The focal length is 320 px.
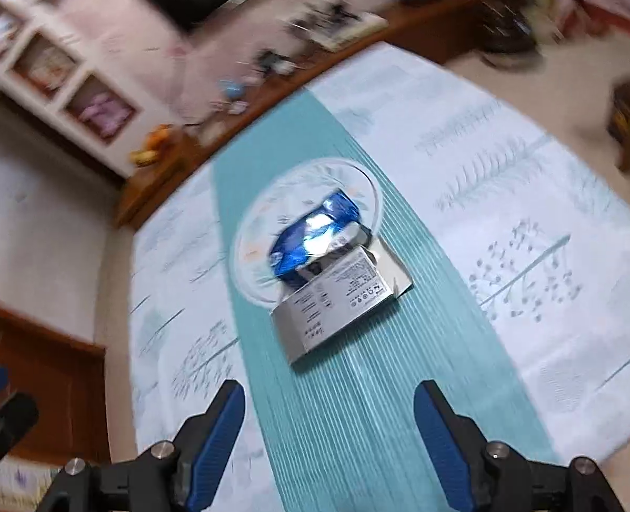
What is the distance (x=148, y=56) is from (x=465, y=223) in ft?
5.777

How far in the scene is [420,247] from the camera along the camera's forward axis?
0.924ft

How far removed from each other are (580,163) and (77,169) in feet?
11.894

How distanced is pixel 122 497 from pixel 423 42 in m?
1.799

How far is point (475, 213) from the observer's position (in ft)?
0.881

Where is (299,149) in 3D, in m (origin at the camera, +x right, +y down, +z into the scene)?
(-0.024, -0.157, 0.454)

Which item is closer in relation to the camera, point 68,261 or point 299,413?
point 299,413

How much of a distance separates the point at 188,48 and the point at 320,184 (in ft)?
5.071

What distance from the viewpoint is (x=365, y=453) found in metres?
0.217

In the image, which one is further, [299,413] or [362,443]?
[299,413]

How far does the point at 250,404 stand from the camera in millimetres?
292

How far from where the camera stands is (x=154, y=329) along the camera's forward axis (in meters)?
0.440

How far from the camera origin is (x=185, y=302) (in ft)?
1.393

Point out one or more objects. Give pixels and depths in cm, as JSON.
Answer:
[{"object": "blue wrapper", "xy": [315, 238], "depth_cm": 30.2}, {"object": "silver packet", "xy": [335, 302], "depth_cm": 27.3}]

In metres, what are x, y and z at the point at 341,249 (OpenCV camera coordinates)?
(0.024, -0.006, 0.294)

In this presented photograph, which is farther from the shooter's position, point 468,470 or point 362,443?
point 362,443

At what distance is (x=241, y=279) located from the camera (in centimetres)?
38.2

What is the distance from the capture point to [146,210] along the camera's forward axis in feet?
4.603
